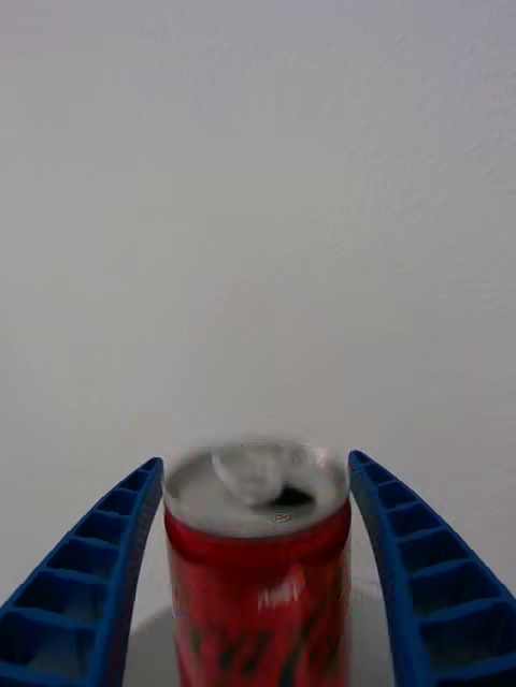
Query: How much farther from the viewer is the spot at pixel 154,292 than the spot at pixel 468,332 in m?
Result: 0.046 m
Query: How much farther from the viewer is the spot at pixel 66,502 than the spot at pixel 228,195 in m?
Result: 0.078 m
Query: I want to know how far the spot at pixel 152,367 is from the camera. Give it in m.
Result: 0.313 m
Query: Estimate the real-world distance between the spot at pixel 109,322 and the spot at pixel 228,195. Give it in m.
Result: 0.129 m
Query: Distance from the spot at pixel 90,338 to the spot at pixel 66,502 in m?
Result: 0.147 m
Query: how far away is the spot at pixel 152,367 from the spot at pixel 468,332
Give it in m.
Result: 0.216 m
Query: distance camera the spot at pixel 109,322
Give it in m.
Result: 0.316 m
